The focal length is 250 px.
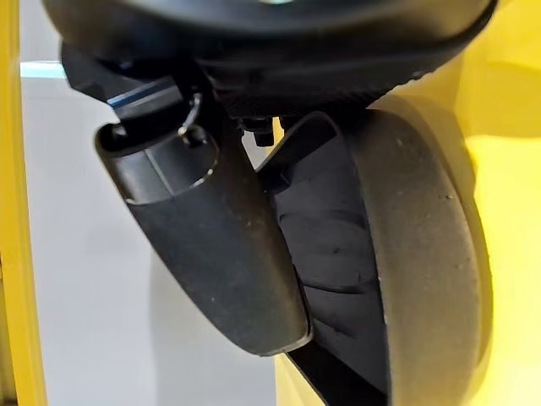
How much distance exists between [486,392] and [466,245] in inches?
1.99

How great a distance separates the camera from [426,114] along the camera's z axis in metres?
0.10

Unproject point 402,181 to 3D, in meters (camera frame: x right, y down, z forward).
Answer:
(0.044, -0.010, 0.085)

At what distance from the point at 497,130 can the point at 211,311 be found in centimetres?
9.6

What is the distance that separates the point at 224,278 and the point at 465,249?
2.97 inches

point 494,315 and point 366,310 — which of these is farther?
point 366,310

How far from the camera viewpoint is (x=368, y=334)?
0.15 metres

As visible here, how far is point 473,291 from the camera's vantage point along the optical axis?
79mm

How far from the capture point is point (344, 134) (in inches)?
3.50

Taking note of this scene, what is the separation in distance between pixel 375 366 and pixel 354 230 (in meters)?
0.08

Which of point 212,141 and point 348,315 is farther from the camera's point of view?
point 348,315

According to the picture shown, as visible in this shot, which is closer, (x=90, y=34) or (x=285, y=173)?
(x=90, y=34)

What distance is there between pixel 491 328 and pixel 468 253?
2.5cm

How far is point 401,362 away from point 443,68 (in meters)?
0.10

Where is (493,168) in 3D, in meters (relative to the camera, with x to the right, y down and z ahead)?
(0.066, -0.012, 0.076)

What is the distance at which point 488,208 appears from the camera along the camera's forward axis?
0.08 meters

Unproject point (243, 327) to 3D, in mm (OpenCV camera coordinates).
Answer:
(-7, 33, 71)

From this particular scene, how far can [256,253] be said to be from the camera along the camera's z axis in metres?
0.06

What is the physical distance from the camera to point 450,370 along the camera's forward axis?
0.251 feet

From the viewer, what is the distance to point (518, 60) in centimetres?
6.8

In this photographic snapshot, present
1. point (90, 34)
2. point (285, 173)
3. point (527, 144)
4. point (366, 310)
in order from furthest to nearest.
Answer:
1. point (285, 173)
2. point (366, 310)
3. point (527, 144)
4. point (90, 34)

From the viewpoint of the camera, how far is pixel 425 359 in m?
0.07

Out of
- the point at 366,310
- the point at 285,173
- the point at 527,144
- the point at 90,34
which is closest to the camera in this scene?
the point at 90,34
